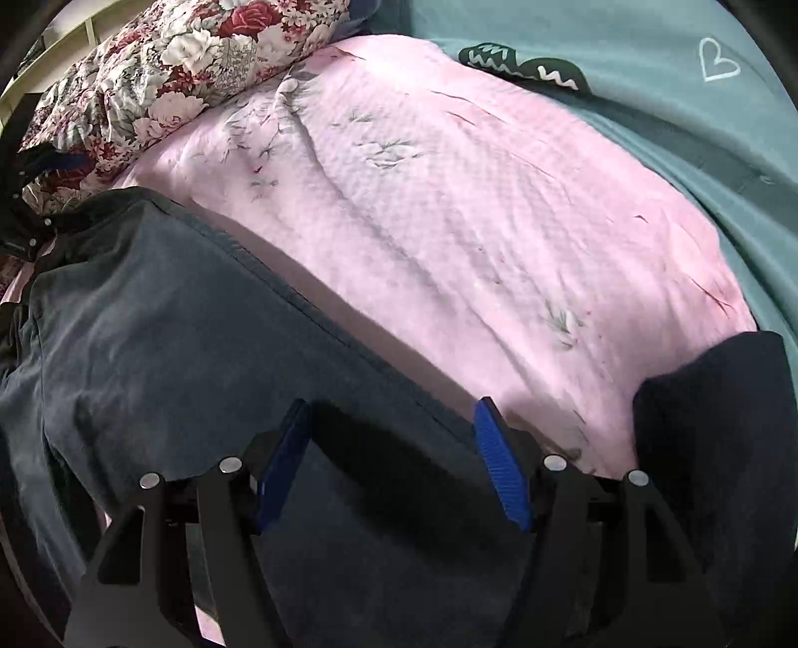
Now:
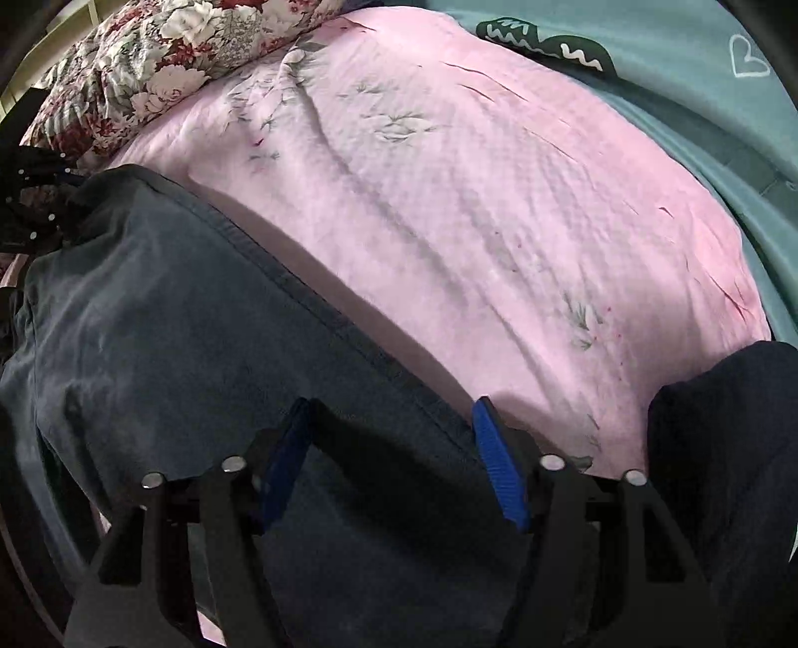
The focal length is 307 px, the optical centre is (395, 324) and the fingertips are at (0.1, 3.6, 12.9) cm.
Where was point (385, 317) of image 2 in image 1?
[380, 328]
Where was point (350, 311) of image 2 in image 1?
[349, 323]
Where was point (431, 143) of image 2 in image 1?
[419, 169]
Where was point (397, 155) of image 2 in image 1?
[387, 180]
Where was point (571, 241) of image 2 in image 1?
[550, 252]
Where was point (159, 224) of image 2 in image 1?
[166, 242]
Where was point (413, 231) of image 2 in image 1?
[403, 251]
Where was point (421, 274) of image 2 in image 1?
[412, 289]
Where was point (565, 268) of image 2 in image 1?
[545, 277]
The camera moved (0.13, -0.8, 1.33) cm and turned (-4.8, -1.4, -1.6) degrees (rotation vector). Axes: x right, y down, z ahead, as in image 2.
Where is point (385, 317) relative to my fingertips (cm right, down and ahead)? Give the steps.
Same point in image 1: (380, 328)
Lens distortion: small
Without the rotation = (380, 328) rotated by (4.8, 1.4, 1.6) degrees = (388, 302)
Disparity in y = 302 - 317 = -15 px
Pixels from centre = 302 - 324 = -22 px
Depth = (focal length * move down - pixels from centre * move ahead) / disparity = (307 * (-0.8) - (-22) * 1.33) / (-15) = (-245.6 - (-29.26)) / (-15) = -216.34 / (-15) = 14.4 cm
Right of the camera = (x - centre x) * depth / focal length = (385 - 395) * 14.4 / 307 = -0.5 cm
Down from the camera = (y - centre y) * depth / focal length = (317 - 324) * 14.4 / 307 = -0.3 cm
From the fingertips = (right, down, depth) - fingertips = (-0.5, -0.3, 14.4) - (0.1, 3.6, 12.9) = (-0.6, -3.9, 1.5) cm
Is that point where the fingertips would close? no
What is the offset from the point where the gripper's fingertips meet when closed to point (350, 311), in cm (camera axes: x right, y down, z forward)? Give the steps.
Same point in image 1: (349, 323)
Lens distortion: small
Without the rotation = (349, 323) rotated by (4.8, 1.4, 1.6) degrees = (357, 296)
Disparity in y = 296 - 311 = -15 px
Pixels from centre = 296 - 324 = -28 px
Depth = (focal length * move down - pixels from centre * move ahead) / disparity = (307 * (-0.8) - (-28) * 1.33) / (-15) = (-245.6 - (-37.24)) / (-15) = -208.36 / (-15) = 13.9 cm
Right of the camera = (x - centre x) * depth / focal length = (350 - 395) * 13.9 / 307 = -2.0 cm
Down from the camera = (y - centre y) * depth / focal length = (311 - 324) * 13.9 / 307 = -0.6 cm
From the fingertips = (right, down, depth) - fingertips = (-2.0, -0.6, 13.9) - (0.1, 3.6, 12.9) = (-2.1, -4.2, 1.0) cm
Is that point where the fingertips would close? no
